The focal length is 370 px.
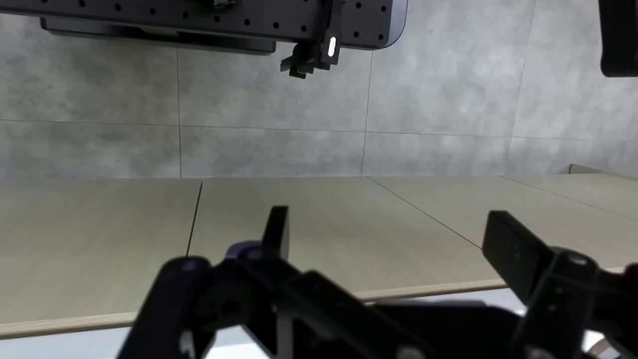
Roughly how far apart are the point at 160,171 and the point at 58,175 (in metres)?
0.273

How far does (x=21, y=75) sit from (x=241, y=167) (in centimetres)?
62.2

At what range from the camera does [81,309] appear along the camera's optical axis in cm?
40.4

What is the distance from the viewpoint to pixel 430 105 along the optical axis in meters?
1.327

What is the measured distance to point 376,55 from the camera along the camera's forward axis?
1223 millimetres

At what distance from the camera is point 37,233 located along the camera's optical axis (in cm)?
60.9

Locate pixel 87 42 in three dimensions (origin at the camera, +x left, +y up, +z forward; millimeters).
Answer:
(628, 374, 987)

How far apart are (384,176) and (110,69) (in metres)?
0.873

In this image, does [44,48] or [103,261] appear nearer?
[103,261]

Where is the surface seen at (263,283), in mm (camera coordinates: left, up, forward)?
(16, -28, 100)

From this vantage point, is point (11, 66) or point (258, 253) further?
point (11, 66)

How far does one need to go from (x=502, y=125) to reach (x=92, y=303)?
144.5 centimetres

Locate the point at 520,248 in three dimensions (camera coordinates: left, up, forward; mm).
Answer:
(-72, -24, 132)

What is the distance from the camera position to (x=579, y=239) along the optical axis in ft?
2.322

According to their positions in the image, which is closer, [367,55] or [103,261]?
[103,261]

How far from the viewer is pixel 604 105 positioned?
153.7cm

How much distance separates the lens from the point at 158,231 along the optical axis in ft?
2.127

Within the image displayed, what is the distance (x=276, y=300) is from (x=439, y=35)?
4.448ft

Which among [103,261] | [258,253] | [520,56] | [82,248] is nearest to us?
[258,253]

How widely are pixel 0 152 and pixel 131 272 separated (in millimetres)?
829

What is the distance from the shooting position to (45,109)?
0.999 m

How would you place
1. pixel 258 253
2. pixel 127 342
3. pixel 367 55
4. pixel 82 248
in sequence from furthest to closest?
1. pixel 367 55
2. pixel 82 248
3. pixel 258 253
4. pixel 127 342

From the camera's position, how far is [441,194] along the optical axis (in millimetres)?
1002
